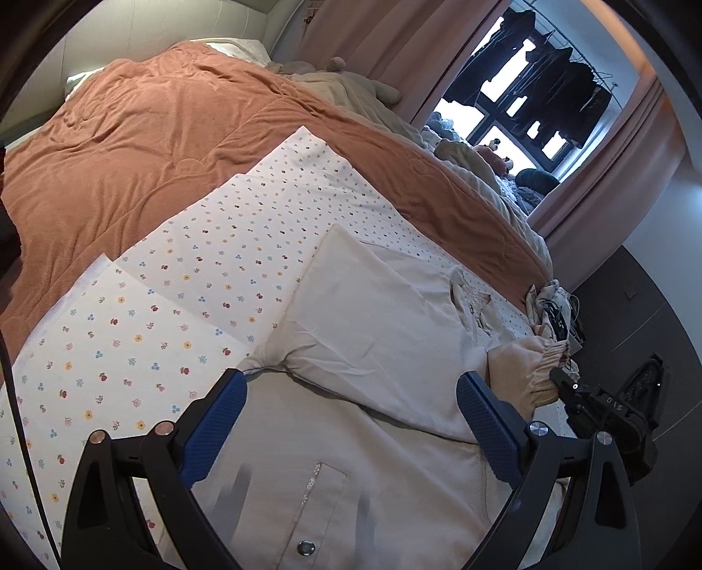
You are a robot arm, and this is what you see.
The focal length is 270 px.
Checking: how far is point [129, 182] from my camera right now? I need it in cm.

26.1 cm

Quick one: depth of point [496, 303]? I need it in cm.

63.2 cm

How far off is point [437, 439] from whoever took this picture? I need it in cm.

27.1 cm

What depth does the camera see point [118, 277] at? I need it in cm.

19.0 cm

